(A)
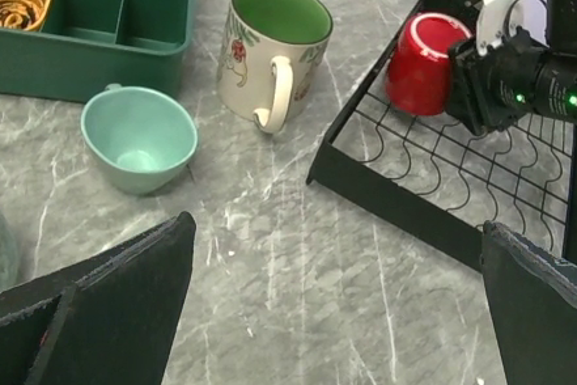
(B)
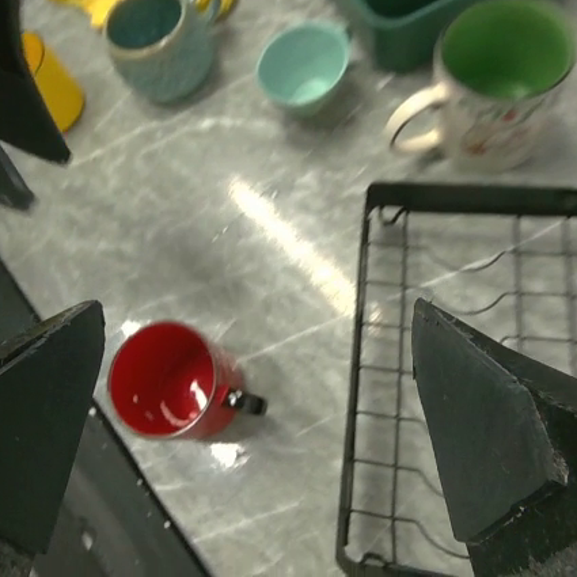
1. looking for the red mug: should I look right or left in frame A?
right
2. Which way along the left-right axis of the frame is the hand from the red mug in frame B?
right
